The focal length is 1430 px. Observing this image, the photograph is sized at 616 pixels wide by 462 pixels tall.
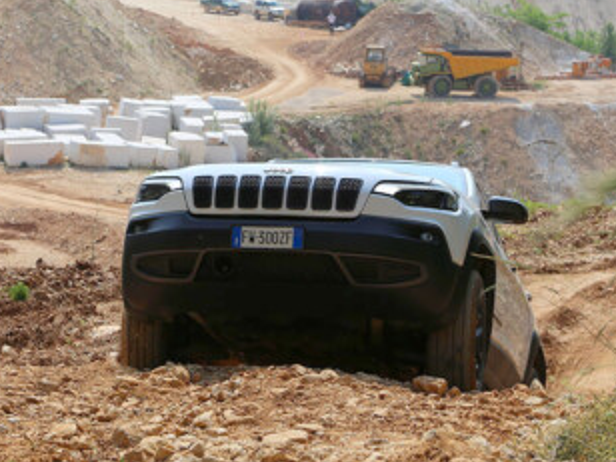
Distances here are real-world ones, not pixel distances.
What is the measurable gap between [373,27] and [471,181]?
4805 cm

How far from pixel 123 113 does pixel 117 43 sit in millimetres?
10549

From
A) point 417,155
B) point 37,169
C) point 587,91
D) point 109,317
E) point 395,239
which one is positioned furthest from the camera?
point 587,91

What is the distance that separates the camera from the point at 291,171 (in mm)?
7425

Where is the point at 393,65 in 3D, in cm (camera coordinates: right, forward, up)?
(321, 5396, 627)

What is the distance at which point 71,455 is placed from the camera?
234 inches

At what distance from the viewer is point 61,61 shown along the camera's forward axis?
141ft

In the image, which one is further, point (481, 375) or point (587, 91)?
point (587, 91)

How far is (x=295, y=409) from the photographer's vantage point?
21.9 feet

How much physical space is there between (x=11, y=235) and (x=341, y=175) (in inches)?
629

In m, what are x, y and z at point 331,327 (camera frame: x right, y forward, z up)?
(0.12, 7.51, -0.50)

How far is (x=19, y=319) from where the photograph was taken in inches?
493

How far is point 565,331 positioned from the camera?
13963 mm

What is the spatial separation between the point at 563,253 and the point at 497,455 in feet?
42.7

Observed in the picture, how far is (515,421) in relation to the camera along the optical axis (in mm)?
6451

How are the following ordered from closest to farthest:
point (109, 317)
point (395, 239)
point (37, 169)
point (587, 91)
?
point (395, 239) → point (109, 317) → point (37, 169) → point (587, 91)

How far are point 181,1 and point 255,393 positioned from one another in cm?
6812

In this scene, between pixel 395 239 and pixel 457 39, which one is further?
pixel 457 39

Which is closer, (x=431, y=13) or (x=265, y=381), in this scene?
(x=265, y=381)

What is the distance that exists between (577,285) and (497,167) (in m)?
27.4

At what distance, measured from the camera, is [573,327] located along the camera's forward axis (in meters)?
14.1

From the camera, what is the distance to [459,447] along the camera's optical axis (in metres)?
5.62

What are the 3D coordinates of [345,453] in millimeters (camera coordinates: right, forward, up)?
(151, 5831, -906)
